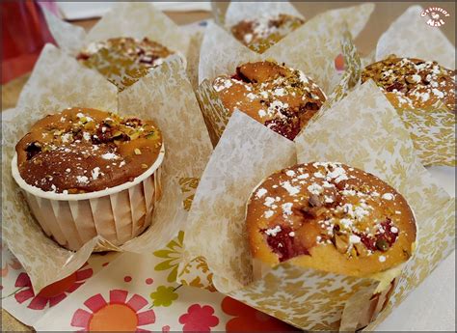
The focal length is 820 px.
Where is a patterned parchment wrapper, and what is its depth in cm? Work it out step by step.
Position in the image: (323, 142)
Opposite edges: (180, 265), (425, 171)
Apparent size = √((425 − 180)² + (265 − 171)²) = 262 px
Actual size ≈ 11.7 cm
Distance from the camera = focal length × actual size ÷ apparent size = 820 × 11.7 ÷ 262 = 36.6 cm
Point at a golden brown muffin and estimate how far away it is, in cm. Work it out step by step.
Position in the image: (329, 220)
Opposite edges: (248, 210), (414, 230)
Apparent size = √((414 − 248)² + (230 − 210)²) = 167 px
Actual size ≈ 7.1 cm
Distance from the camera = focal length × actual size ÷ apparent size = 820 × 7.1 ÷ 167 = 34.9 cm
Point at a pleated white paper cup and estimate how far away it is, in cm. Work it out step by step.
Position in the image: (94, 209)
Opposite edges: (33, 213), (158, 198)
Apparent size = √((158 − 33)² + (213 − 198)²) = 126 px
Actual size ≈ 6.1 cm
Distance from the camera = focal length × actual size ÷ apparent size = 820 × 6.1 ÷ 126 = 39.7 cm
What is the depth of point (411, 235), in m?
0.35
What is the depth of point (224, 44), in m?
0.46
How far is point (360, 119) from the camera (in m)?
0.39
